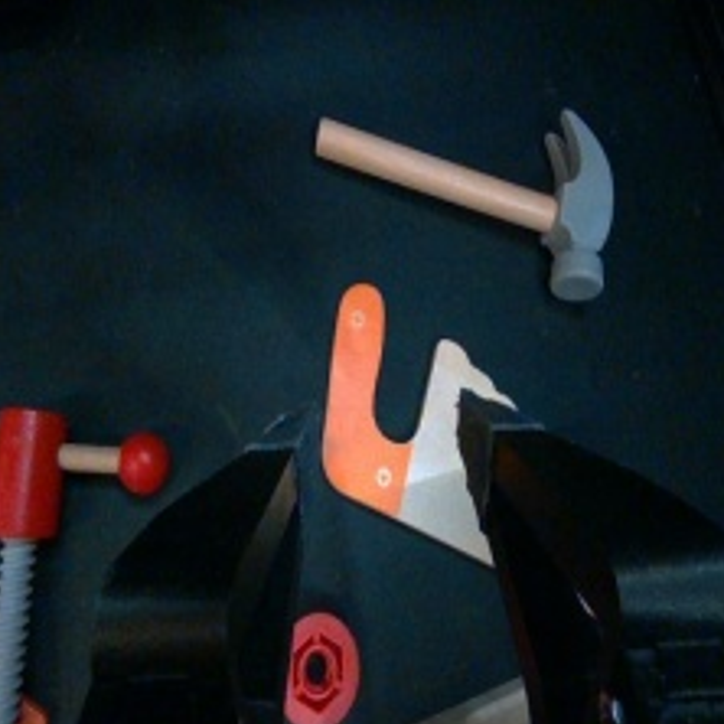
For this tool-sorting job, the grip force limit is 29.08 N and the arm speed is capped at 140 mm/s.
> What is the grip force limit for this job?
The grip force limit is 29.08 N.
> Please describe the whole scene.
Several toy tools lie on a dark surface, including a claw hammer, a saw-like piece and a red part with a grey threaded shaft. A red round piece with a hexagon shape sits near the bottom. Two black gripper jaws reach in from the lower edge.
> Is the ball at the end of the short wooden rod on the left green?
No, the ball at the end of that rod is red.
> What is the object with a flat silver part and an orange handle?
It looks like a toy hand saw.
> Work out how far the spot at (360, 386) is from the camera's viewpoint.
10.3 inches.
